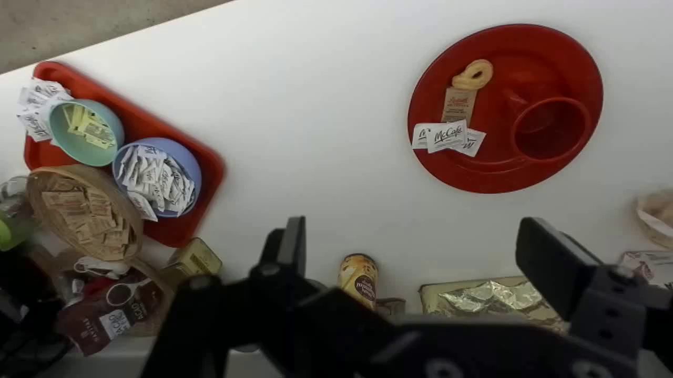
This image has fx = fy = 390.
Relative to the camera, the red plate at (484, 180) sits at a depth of 62.1 cm.
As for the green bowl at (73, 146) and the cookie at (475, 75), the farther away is the green bowl.
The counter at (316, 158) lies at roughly 66.2 cm from the camera.
